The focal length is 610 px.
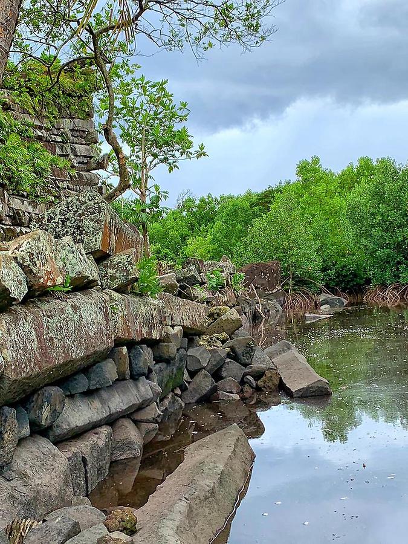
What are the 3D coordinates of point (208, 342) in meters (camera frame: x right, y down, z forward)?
(0.08, 1.23, 10.58)

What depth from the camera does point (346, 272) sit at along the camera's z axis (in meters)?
34.1

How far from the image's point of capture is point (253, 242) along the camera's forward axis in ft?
106

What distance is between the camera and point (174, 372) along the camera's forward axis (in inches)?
337

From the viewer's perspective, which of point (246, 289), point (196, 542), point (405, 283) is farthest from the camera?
point (405, 283)

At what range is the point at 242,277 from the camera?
23.3m

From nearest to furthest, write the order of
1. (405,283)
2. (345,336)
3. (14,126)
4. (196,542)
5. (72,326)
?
(196,542) < (72,326) < (14,126) < (345,336) < (405,283)

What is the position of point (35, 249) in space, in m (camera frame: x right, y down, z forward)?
(-1.30, -0.17, 4.69)

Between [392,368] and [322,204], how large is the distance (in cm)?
3535

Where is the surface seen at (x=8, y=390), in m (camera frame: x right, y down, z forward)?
(-1.42, 0.86, 4.41)

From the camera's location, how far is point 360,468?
5.80 m

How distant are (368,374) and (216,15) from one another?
6.32m

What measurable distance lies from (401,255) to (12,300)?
29.1 metres

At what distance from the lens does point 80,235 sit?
676cm

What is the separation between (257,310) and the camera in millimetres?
23516

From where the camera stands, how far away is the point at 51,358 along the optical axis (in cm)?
493

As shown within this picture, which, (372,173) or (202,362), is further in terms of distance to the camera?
(372,173)

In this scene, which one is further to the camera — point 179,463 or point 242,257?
point 242,257

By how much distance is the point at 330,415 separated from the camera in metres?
7.75

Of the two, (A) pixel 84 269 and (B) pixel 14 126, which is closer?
(A) pixel 84 269

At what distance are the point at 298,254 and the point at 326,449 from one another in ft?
81.3

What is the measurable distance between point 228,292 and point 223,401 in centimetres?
1128

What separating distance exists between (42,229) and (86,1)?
15.2 ft
